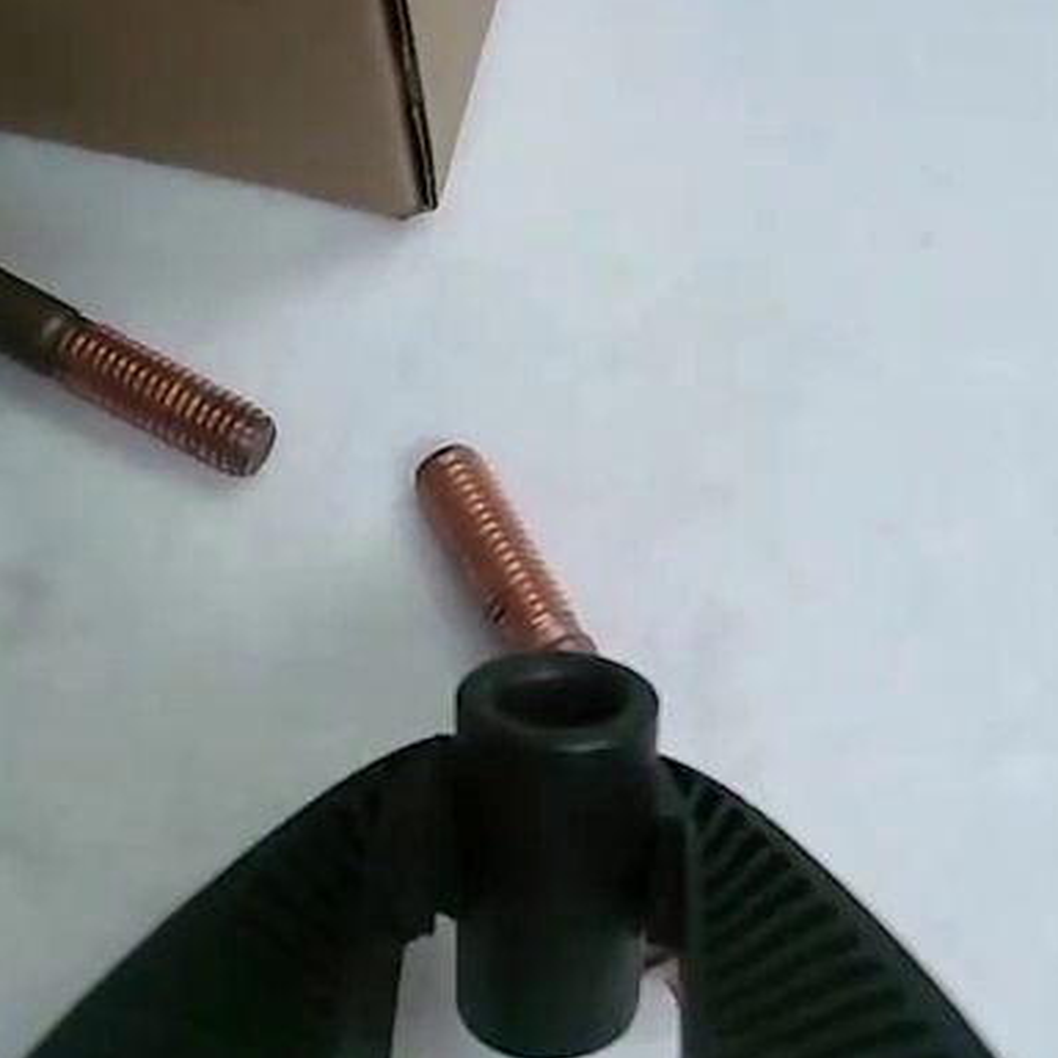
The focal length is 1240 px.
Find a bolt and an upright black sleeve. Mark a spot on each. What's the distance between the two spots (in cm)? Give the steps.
Bolt: at (500, 546), depth ≈ 15.3 cm
Upright black sleeve: at (557, 869), depth ≈ 12.0 cm
Offset in the image plane ≈ 3.4 cm
Depth offset = 15.3 − 12.0 = 3.3 cm
Straight-line distance = √(offset in the image plane² + depth offset²) = √(3.4² + 3.3²) = 4.7 cm
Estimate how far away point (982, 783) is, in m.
0.15
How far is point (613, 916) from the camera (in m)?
0.12
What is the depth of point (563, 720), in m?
0.13
